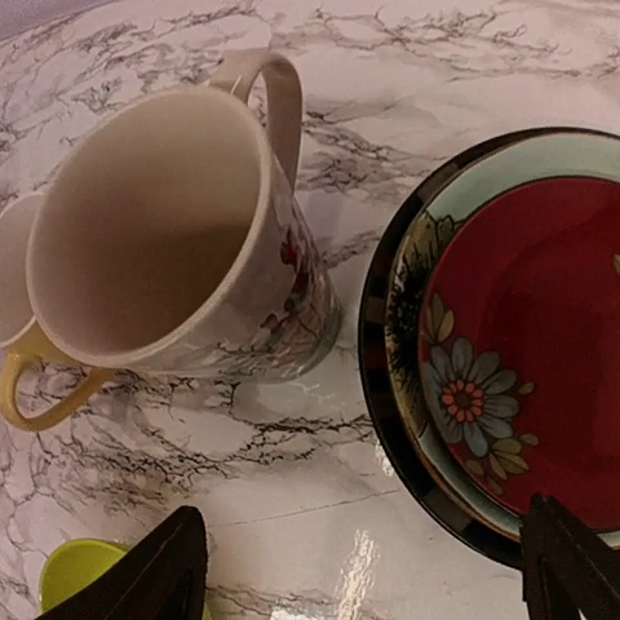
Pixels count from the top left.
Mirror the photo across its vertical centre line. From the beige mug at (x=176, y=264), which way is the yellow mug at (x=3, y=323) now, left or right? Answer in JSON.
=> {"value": "right"}
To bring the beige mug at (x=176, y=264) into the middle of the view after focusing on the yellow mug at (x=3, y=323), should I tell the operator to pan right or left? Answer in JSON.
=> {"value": "right"}
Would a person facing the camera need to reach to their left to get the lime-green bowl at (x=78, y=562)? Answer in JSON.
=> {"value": "no"}
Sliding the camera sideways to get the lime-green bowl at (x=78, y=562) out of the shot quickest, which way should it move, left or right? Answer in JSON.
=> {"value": "right"}
